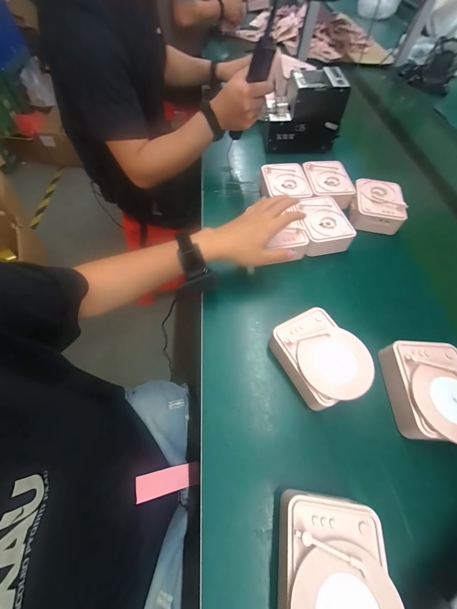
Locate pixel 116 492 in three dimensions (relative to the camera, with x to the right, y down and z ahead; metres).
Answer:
(-0.162, 0.273, 0.348)

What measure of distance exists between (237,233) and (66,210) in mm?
1588

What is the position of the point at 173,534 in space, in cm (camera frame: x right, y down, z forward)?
(-8.0, 33.7, 35.2)

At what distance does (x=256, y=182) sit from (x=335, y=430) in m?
0.56

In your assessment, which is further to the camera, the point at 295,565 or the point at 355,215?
the point at 355,215

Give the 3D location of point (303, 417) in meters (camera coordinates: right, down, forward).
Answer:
(0.111, 0.166, 0.355)

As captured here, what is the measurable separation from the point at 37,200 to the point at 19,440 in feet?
5.64

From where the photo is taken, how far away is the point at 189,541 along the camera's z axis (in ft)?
1.22

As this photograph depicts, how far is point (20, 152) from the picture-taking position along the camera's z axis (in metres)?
1.44

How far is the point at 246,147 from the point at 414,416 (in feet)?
2.35

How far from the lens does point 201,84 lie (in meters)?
0.82

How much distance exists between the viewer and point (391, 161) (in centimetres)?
83.9

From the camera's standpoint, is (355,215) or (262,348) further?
(355,215)

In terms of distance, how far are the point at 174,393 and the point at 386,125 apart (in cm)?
121.9

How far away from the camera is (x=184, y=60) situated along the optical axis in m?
0.78

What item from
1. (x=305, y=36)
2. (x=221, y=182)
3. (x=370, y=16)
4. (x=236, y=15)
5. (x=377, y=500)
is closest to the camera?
(x=377, y=500)

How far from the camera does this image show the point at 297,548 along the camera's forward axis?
23.9 centimetres

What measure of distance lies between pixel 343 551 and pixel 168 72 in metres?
1.20

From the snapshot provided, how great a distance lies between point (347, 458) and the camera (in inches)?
13.82

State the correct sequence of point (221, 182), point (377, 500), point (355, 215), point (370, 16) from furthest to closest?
point (370, 16), point (221, 182), point (355, 215), point (377, 500)

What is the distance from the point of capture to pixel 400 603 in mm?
218

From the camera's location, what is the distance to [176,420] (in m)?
0.43

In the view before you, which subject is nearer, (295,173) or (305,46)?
(295,173)
